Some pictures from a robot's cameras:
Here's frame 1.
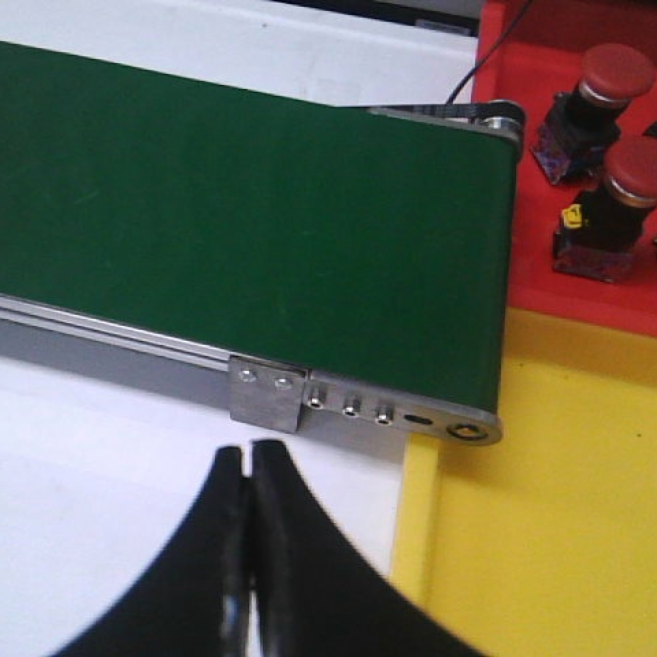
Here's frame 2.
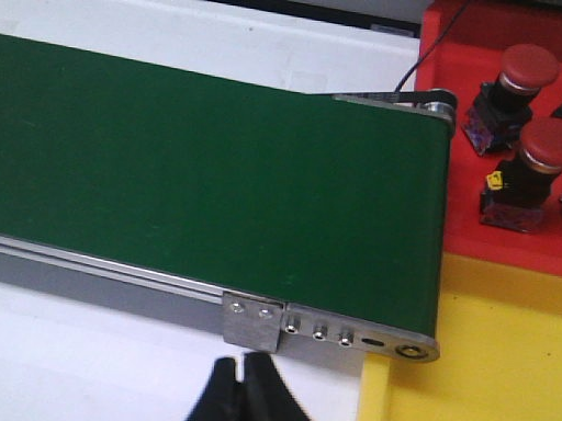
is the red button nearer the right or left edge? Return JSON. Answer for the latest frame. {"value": "right"}
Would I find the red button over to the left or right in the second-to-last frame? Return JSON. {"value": "right"}
